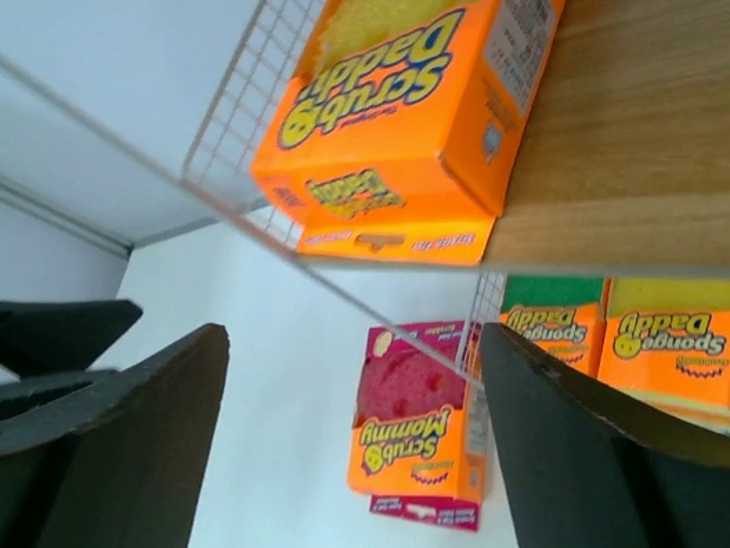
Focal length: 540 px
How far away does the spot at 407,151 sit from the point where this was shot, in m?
0.173 m
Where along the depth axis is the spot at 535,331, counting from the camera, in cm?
36.3 cm
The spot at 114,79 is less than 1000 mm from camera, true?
yes
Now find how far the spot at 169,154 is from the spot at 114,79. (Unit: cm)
13.5 cm
